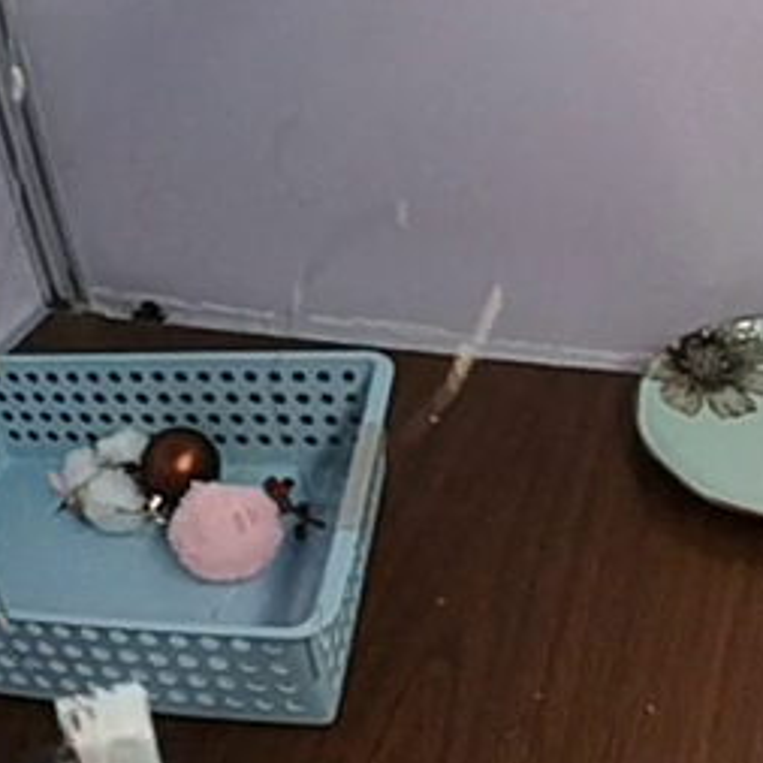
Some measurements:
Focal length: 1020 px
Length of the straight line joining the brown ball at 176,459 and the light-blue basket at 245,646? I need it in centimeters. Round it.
~18 cm

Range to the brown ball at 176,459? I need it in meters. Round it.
It's roughly 0.58 m from the lens.

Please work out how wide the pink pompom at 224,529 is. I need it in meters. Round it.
Looks like 0.06 m.

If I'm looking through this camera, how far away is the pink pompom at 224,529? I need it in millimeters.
Estimated at 531 mm.

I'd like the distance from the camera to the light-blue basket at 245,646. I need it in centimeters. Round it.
The depth is 42 cm.

